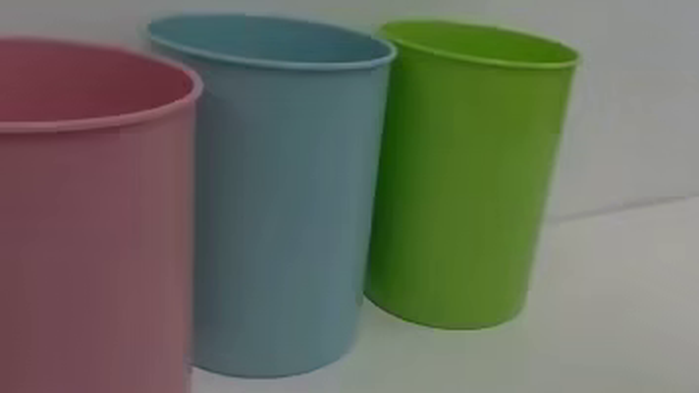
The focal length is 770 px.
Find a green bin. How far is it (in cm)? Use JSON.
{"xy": [470, 138], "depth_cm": 56.3}
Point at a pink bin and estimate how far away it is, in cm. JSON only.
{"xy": [93, 177], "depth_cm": 31.3}
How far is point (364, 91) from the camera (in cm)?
48.2
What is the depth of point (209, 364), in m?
0.537
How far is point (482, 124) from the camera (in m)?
0.558
